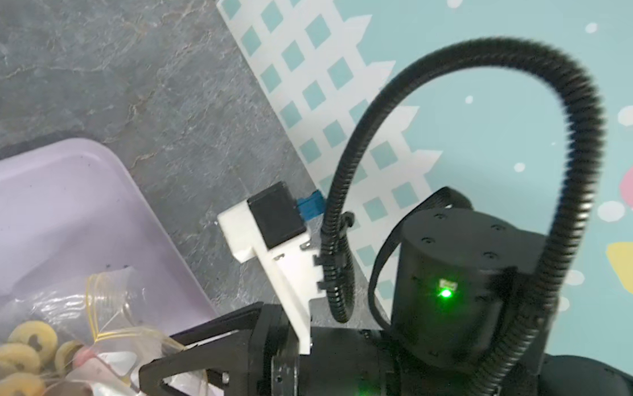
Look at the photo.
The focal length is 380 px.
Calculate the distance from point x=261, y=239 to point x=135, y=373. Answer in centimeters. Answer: Straight line: 11.6 cm.
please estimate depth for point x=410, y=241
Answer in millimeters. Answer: Roughly 197 mm from the viewpoint.
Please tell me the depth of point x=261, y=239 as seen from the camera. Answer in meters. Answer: The depth is 0.225 m.
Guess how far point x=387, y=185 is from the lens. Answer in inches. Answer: 22.5 in, roughly.
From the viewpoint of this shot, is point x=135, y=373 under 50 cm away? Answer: Yep.
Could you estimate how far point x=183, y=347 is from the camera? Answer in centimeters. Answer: About 23.2 cm.
